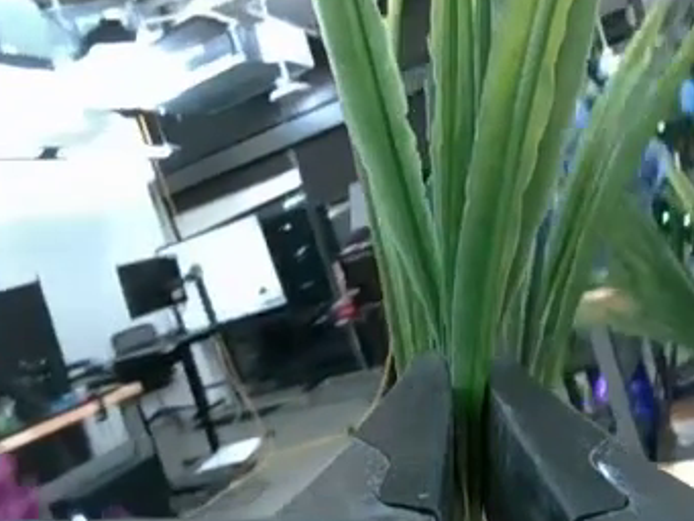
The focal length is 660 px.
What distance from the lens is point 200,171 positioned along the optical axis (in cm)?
541.7

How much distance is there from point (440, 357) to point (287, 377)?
5.340 metres

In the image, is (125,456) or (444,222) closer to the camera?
(444,222)

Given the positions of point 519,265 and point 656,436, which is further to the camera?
point 656,436

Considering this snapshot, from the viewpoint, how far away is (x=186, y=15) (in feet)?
14.537

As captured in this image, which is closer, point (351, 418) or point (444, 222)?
point (444, 222)

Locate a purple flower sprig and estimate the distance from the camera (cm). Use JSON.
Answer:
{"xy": [463, 143], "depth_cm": 10.1}

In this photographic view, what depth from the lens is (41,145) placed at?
4719 mm

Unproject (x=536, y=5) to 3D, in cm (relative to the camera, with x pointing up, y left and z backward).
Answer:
(3.6, -2.7, -9.2)

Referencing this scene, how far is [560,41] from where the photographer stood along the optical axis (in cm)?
9.4

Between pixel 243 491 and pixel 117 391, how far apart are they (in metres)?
0.908

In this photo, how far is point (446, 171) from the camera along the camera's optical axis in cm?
10.2

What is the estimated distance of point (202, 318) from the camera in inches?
168.31

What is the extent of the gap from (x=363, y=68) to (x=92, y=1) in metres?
4.740

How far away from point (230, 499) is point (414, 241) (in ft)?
12.632

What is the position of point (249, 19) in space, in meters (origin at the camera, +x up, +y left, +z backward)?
(1.723, 0.686, -4.807)

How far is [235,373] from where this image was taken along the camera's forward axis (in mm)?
5364

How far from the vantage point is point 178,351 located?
13.589 ft
